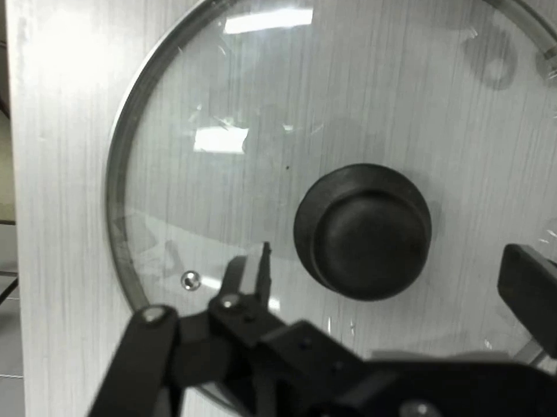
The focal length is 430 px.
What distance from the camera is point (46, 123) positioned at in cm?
22.6

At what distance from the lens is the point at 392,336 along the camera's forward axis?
0.246 metres

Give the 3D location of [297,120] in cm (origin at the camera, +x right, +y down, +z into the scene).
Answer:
(1.0, -4.5, 22.0)

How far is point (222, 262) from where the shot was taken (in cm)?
24.0

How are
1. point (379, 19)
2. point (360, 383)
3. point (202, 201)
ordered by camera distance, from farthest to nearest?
point (202, 201)
point (379, 19)
point (360, 383)

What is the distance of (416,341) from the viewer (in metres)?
0.246

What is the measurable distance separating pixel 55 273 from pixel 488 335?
0.812ft

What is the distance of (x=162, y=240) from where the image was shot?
0.782 ft

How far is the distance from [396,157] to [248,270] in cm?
12.0

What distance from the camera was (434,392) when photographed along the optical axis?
0.082m

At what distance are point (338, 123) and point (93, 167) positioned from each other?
130 mm

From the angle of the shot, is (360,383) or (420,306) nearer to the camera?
(360,383)

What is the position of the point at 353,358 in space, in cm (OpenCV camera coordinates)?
(1.6, 3.1, 8.8)

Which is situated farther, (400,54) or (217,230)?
(217,230)

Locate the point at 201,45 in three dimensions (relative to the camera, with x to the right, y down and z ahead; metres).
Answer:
(-0.038, -0.081, 0.214)

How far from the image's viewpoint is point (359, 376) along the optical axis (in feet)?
0.271

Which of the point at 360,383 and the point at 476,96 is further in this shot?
the point at 476,96

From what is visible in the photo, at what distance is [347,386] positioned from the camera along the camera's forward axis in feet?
0.262

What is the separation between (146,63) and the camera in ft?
0.698

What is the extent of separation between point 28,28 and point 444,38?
7.97 inches

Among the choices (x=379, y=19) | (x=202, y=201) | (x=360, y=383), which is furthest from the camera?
(x=202, y=201)

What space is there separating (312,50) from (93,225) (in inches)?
5.84

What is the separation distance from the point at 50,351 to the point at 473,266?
9.57 inches
